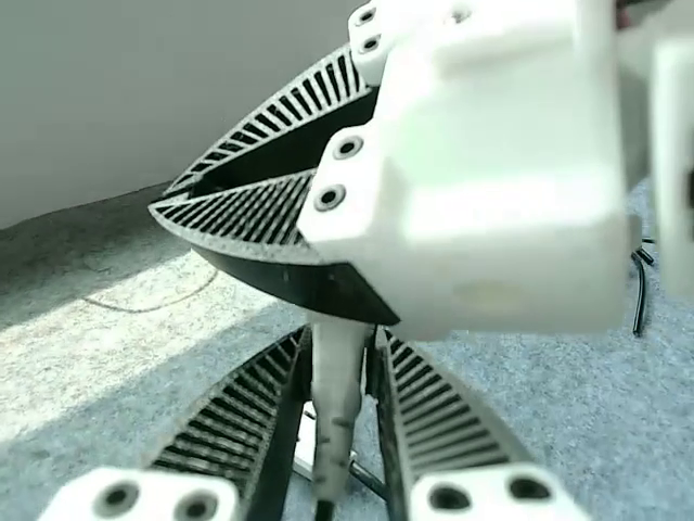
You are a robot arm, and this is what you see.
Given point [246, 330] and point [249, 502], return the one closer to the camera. point [249, 502]
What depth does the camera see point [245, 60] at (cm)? 50.7 cm
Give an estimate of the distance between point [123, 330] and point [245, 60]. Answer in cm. 29.7 cm
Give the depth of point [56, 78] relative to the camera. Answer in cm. 40.7 cm
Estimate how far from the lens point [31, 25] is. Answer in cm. 38.1 cm
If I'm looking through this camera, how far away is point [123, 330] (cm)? 38.1 cm
